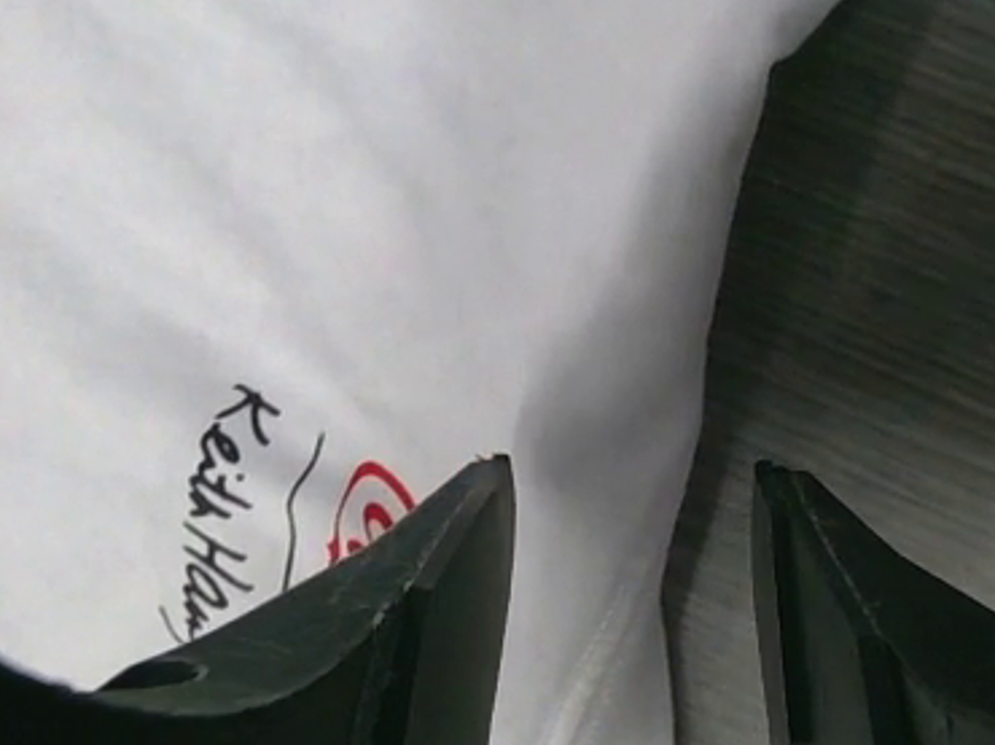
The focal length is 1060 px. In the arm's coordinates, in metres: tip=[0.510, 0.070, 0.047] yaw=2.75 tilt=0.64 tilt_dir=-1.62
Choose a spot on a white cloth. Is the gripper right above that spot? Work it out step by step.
White cloth: at (278, 87)
Spot straight below the gripper: (667, 444)
Offset right in the picture ~ -0.069 m
Offset up in the picture ~ 0.055 m
Picture right, in the arm's axes = (cos(yaw), sin(yaw)) = (cos(2.75), sin(2.75)) = (-0.924, 0.382)
Picture up, in the arm's axes = (-sin(yaw), cos(yaw)) = (-0.382, -0.924)
Move = offset right * picture right + offset up * picture up = -0.069 * (-0.924, 0.382) + 0.055 * (-0.382, -0.924) = (0.043, -0.077) m
Goal = tip + move = (0.510, 0.070) + (0.043, -0.077) = (0.553, -0.007) m
Distance to move = sqrt(0.043**2 + (-0.077)**2) = 0.088 m
Lined up (within 0.02 m)? 0.088 >= 0.02, so no
